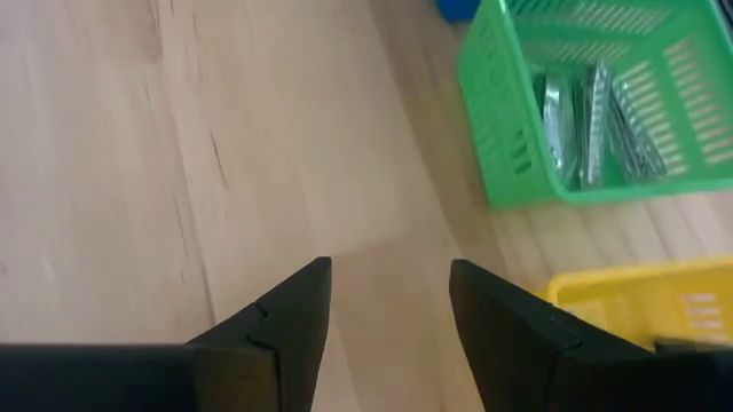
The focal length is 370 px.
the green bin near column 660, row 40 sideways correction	Right 17 centimetres.
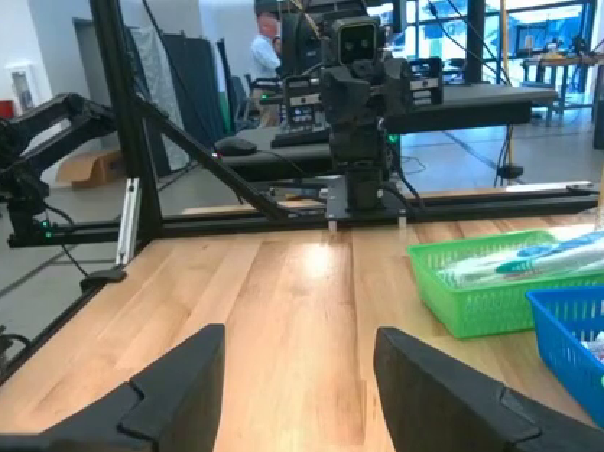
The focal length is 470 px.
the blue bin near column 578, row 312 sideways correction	Right 24 centimetres.
